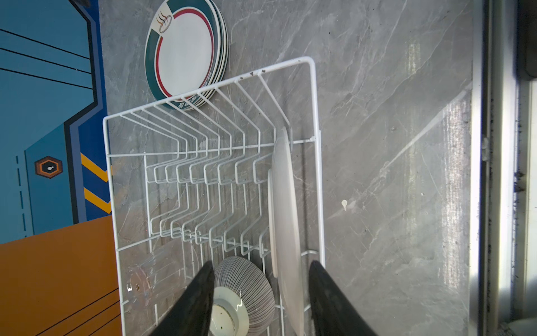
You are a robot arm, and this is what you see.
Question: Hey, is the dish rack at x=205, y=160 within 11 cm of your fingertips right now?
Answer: no

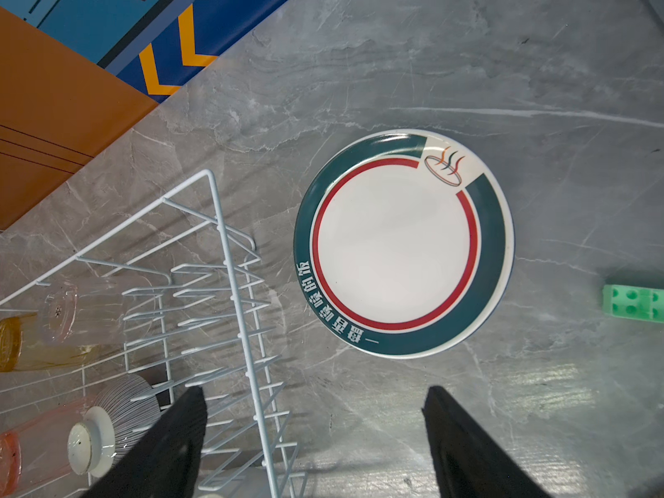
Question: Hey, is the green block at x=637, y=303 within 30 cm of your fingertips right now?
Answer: yes

